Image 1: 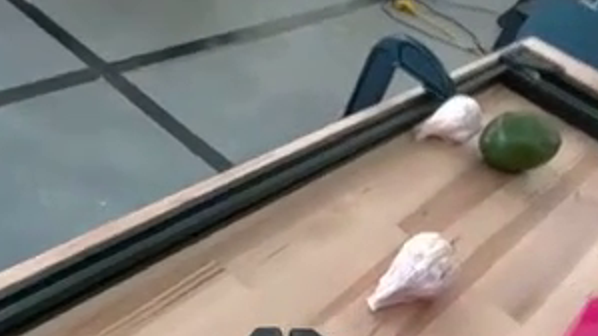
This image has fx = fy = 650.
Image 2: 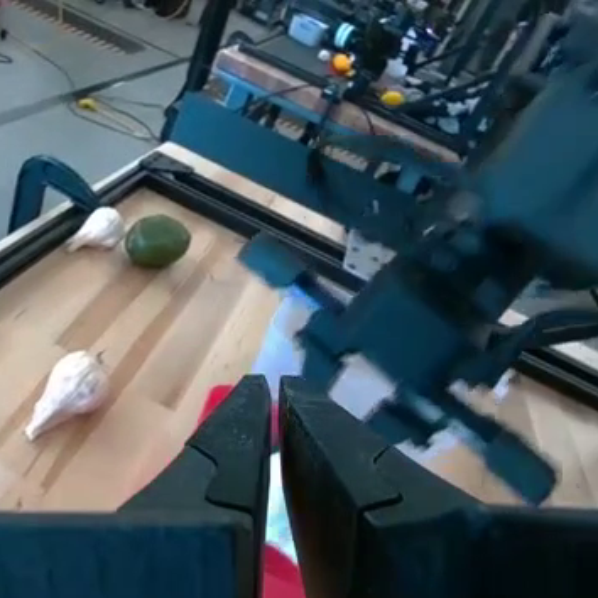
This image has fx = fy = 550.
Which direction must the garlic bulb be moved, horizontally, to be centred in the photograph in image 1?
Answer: left
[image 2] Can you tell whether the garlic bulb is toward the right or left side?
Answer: left
